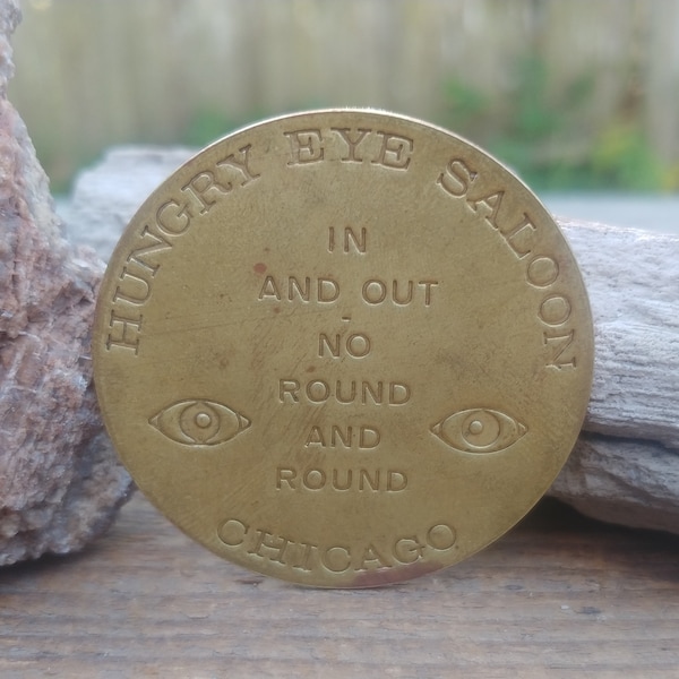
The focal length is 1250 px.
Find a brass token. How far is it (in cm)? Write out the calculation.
Pixel: (344, 347)
Opposite edges: (96, 334), (592, 361)
Span in the image = sqrt((592 - 96)^2 + (361 - 334)^2) = 497 px
True span: about 3.8 cm
Distance from the camera = focal length * true span / span in the image = 1250 * 3.8 / 497 = 9.6 cm
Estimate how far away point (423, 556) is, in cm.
9.9
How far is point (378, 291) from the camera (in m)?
0.095
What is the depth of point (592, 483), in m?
0.100
